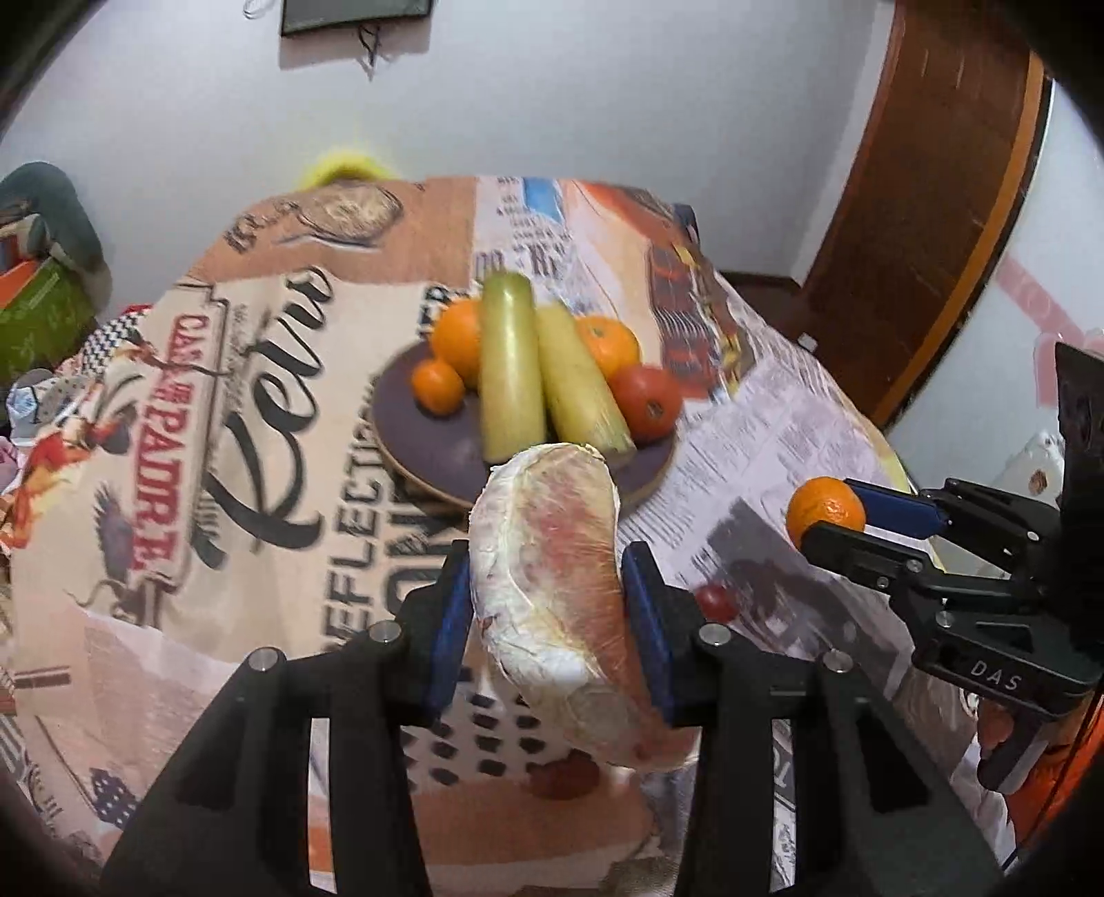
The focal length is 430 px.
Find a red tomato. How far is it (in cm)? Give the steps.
Location: (644, 403)
Endpoints: (635, 364), (667, 436)
Span in the image = √((667 - 635)² + (436 - 364)²) = 79 px
True span ≈ 4.7 cm
Distance = focal length × true span / span in the image = 430 × 4.7 / 79 = 25.6 cm
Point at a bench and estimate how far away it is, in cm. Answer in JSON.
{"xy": [793, 441], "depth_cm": 29.7}
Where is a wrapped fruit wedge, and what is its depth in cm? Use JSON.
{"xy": [558, 586], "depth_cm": 10.2}
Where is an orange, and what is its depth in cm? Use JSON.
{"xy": [825, 510], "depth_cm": 14.1}
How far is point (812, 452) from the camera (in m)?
0.294
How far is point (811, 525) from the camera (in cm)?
13.8
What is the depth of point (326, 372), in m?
0.279
